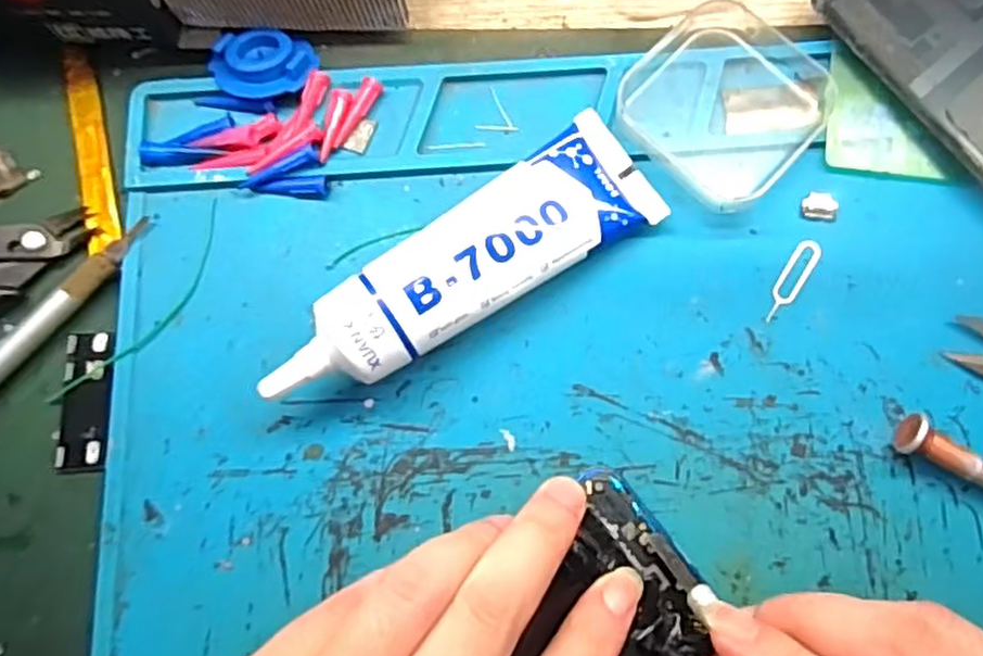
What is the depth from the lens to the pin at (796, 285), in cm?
25.5
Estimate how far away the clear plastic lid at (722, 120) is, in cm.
26.3
